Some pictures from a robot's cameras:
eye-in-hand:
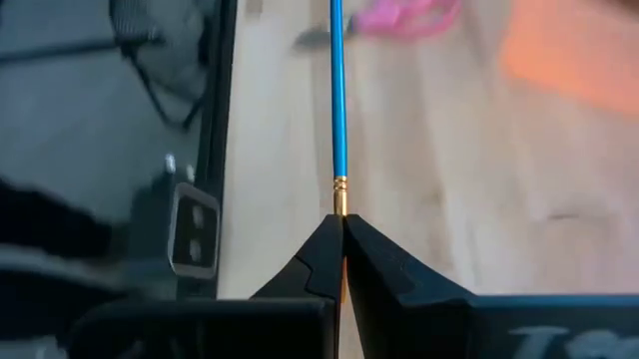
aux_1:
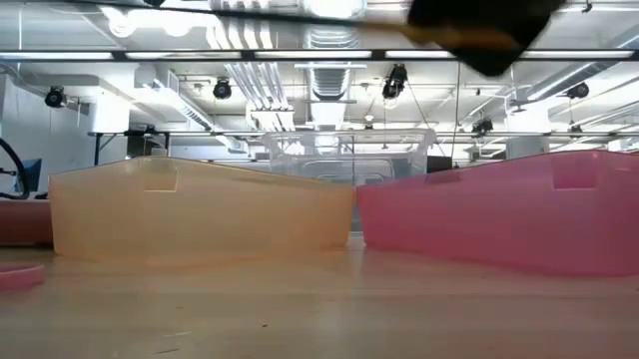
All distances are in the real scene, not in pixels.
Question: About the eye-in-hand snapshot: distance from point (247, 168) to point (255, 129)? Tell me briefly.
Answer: Straight-line distance, point (247, 168) to point (255, 129): 3.0 cm.

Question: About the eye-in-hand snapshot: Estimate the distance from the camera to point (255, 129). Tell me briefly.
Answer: The z-distance from the camera to point (255, 129) is 23.3 cm.

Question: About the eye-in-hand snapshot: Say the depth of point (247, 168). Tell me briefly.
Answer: Point (247, 168) lies at roughly 22.4 cm from the camera.

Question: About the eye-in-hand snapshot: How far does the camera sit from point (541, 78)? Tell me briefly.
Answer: The depth of point (541, 78) is 21.6 cm.

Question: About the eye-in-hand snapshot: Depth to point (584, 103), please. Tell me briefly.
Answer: Point (584, 103) is at a depth of 20.6 cm.

